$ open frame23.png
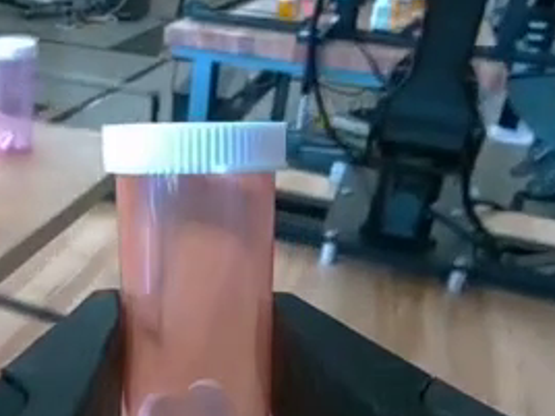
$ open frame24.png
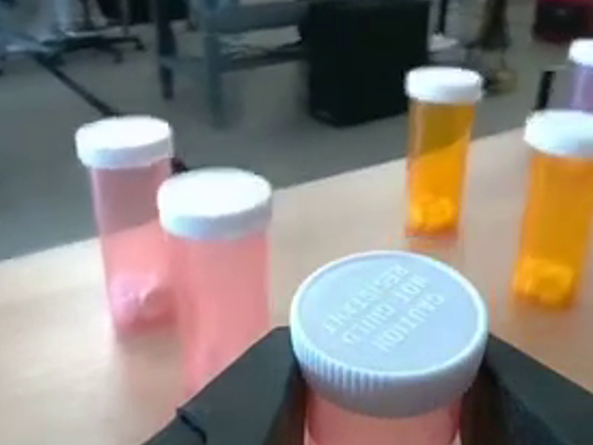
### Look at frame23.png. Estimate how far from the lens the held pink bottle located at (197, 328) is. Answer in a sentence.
The camera is 9.3 cm from the held pink bottle located at (197, 328).

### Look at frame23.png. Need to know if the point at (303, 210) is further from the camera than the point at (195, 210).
Yes

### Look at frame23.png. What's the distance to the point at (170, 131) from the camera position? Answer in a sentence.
It's roughly 8.9 cm from the lens.

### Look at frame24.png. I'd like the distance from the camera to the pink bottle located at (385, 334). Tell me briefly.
Maybe 9.2 cm.

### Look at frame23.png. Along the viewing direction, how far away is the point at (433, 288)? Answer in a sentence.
I'd say 59.9 cm.

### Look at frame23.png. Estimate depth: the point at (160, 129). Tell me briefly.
8.9 cm, roughly.

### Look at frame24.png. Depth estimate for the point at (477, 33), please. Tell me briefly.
Close to 437.0 cm.

